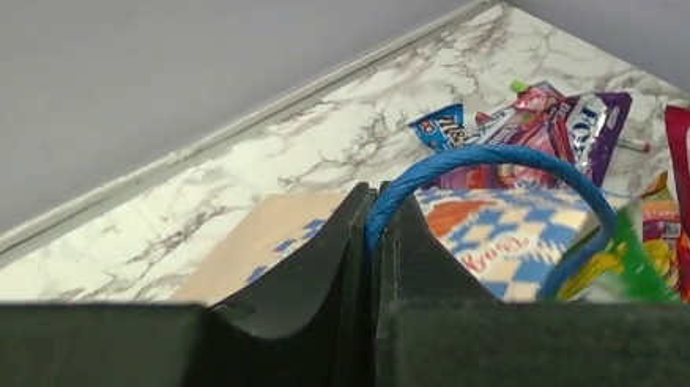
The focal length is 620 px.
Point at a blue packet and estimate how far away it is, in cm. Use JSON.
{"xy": [440, 131], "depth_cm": 65.9}
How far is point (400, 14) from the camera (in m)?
0.844
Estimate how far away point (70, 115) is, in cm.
57.6
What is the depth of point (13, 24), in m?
0.502
